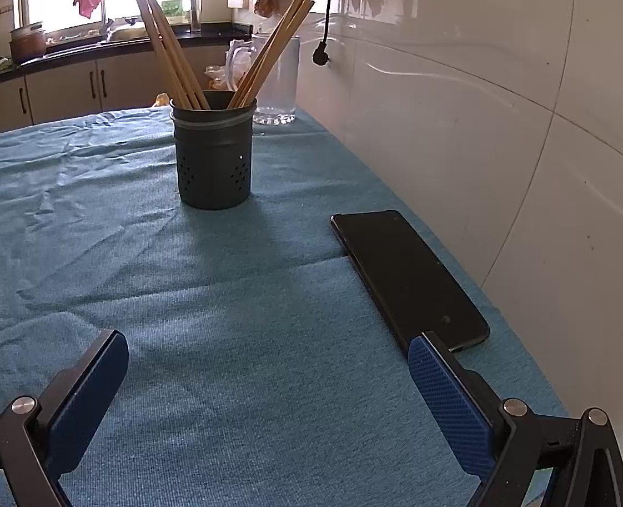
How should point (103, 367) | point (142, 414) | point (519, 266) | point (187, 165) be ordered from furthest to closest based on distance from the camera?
point (519, 266) > point (187, 165) > point (142, 414) > point (103, 367)

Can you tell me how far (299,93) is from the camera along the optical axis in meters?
0.913

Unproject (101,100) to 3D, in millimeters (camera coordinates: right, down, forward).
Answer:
(-919, -682, 1198)

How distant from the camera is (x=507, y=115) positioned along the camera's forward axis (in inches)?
13.04

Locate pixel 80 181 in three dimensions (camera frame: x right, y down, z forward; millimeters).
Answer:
(-267, -82, 326)

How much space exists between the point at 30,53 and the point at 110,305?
1.930 metres

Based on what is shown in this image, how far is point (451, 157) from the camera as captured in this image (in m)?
0.440

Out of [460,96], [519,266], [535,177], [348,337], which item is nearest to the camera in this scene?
[348,337]

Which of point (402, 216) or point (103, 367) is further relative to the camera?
point (402, 216)

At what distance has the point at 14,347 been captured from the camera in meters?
0.159

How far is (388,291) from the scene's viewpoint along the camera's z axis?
0.247 m

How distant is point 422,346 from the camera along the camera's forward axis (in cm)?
10.7

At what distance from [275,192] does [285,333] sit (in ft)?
0.600

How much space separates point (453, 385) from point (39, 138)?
0.655 meters

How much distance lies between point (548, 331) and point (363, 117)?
50.1 cm

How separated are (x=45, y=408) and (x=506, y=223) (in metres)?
0.441

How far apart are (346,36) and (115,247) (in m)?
0.622

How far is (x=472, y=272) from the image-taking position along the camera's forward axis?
0.437m

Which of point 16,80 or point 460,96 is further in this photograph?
point 16,80

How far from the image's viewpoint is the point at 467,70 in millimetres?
368

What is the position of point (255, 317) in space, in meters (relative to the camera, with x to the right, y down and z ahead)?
(-0.037, 0.043, 0.224)

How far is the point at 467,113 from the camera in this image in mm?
390

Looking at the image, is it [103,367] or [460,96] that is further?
[460,96]
